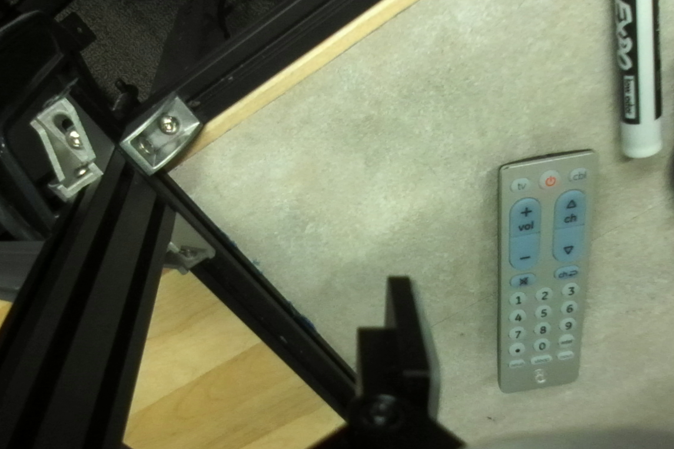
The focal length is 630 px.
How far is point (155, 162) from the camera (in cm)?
28.4
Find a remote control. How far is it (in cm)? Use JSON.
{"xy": [546, 275], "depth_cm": 33.7}
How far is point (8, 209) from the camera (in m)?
0.28
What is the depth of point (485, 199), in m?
0.33
